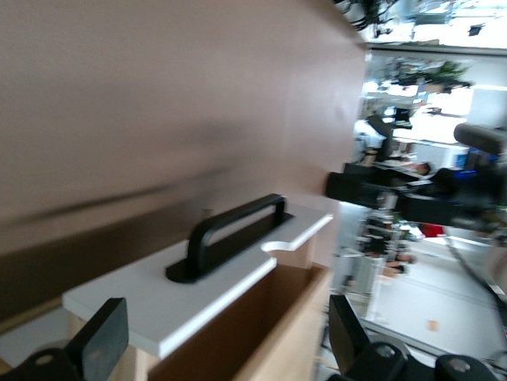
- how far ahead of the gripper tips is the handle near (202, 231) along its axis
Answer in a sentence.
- Along the gripper's pointing direction, the handle near (202, 231) lies ahead of the fingertips by 3.8 inches.
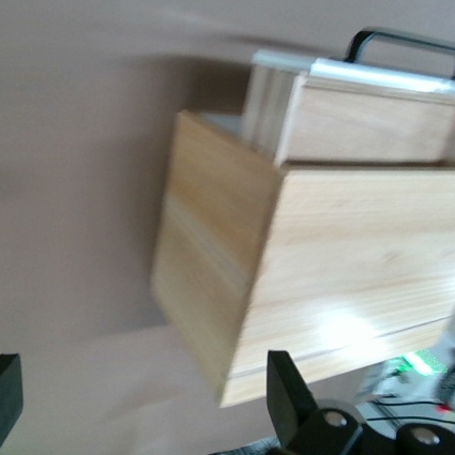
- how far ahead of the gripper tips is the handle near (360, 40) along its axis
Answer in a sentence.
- Along the gripper's pointing direction, the handle near (360, 40) lies ahead of the fingertips by 8.4 inches.
